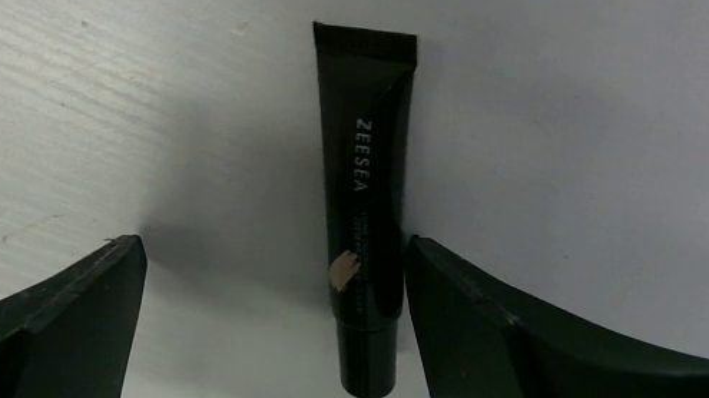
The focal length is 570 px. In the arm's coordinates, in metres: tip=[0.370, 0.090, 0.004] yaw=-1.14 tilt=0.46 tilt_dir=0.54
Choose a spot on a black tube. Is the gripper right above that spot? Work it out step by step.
Black tube: pixel (367, 68)
Where the gripper would land: (271, 242)
Gap right in the image ≈ 0.022 m
Gap up in the image ≈ 0.049 m
Image right, in the arm's axes = (cos(yaw), sin(yaw)) = (cos(-1.14), sin(-1.14)) = (0.418, -0.909)
Image up, in the arm's axes = (-sin(yaw), cos(yaw)) = (0.909, 0.418)
Move = gap right × image right + gap up × image up = 0.022 × (0.418, -0.909) + 0.049 × (0.909, 0.418) = (0.054, 0.000) m
Target = tip + move = (0.370, 0.090) + (0.054, 0.000) = (0.424, 0.090) m
Distance to move = √(0.054² + 0.000²) = 0.054 m
Lined up (within 0.02 m)? 0.054 ≥ 0.02, so no
